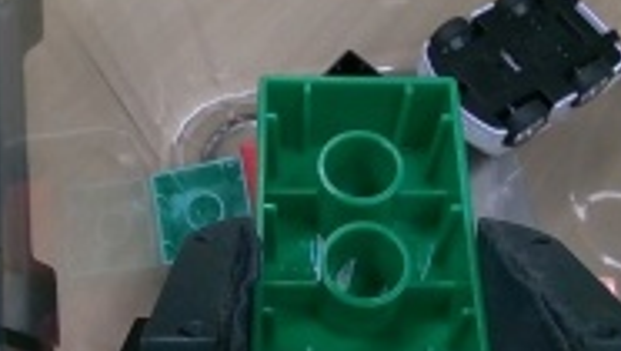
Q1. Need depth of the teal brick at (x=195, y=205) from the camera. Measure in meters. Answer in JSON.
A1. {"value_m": 0.239}

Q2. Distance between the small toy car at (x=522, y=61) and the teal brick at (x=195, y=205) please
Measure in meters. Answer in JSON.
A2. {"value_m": 0.114}

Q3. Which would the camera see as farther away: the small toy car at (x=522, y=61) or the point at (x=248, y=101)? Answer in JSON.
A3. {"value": "point at (x=248, y=101)"}

